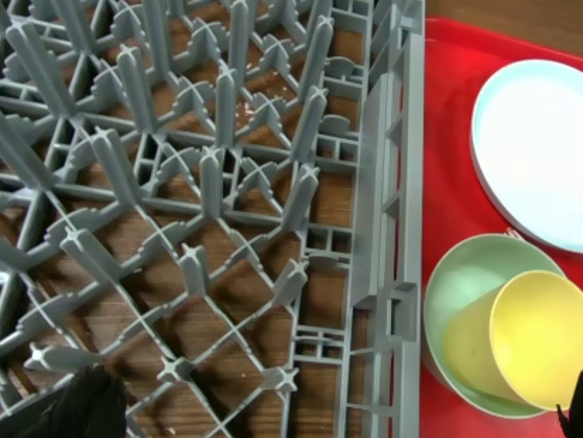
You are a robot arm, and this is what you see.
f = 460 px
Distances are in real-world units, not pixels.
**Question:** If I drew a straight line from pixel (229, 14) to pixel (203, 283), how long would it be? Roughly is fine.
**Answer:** around 0.23 metres

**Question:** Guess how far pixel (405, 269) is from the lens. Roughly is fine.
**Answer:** around 0.23 metres

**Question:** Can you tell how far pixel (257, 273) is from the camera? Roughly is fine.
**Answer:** around 0.32 metres

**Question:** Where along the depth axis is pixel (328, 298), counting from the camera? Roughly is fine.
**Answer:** around 0.32 metres

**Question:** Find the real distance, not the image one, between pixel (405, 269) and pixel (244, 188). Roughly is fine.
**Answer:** around 0.13 metres

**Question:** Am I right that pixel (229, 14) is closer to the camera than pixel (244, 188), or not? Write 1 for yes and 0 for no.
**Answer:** 0

